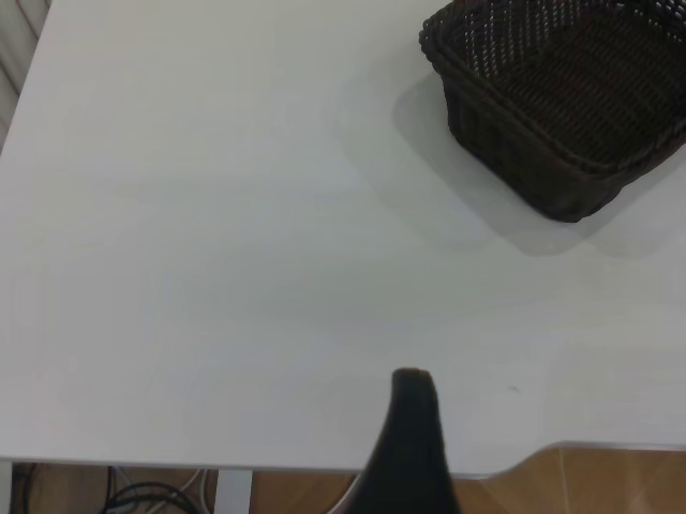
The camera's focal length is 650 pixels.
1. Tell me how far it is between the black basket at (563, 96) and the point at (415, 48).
Approx. 14.3 cm.
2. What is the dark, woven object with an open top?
A basket
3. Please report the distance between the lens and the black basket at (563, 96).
Approx. 57.8 cm.
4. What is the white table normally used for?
Placing objects on
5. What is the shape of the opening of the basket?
The opening of the basket is roughly rectangular with rounded corners.
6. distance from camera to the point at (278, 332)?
Approx. 49.0 cm.
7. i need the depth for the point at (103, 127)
Approx. 56.8 cm.
